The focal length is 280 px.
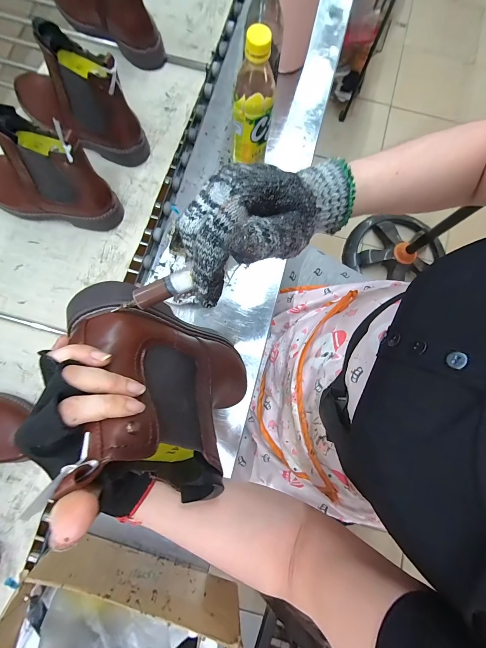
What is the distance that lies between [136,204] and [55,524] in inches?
21.27

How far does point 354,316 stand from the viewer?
35.5cm

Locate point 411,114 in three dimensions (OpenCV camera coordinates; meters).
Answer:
(0.833, -1.039, 1.385)

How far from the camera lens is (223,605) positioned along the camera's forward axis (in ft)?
1.189

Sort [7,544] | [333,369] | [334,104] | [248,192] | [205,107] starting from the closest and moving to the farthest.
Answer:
1. [248,192]
2. [333,369]
3. [7,544]
4. [205,107]
5. [334,104]

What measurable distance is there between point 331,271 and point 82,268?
46.2cm

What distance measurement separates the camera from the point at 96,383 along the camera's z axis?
0.190 metres

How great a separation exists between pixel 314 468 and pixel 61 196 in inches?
21.88

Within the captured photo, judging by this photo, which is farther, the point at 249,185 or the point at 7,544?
the point at 7,544

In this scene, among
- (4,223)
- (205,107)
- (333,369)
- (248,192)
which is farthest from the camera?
(205,107)

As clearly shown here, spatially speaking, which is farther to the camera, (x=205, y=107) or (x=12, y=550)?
(x=205, y=107)

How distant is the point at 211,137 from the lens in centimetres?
54.1

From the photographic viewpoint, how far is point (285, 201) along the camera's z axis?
196mm

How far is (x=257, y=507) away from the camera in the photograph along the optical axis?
264 millimetres

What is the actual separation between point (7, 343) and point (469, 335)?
0.641 m

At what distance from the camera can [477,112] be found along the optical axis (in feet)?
4.520

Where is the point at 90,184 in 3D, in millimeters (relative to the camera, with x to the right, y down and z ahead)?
(-240, -219, 441)

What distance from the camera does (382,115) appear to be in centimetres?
138.5

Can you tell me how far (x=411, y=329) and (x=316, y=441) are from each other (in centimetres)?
20.1

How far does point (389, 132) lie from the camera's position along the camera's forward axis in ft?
4.690

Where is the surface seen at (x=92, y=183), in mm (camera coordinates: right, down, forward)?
(-237, -221, 440)

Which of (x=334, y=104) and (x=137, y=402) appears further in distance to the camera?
(x=334, y=104)

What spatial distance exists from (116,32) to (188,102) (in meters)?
0.183
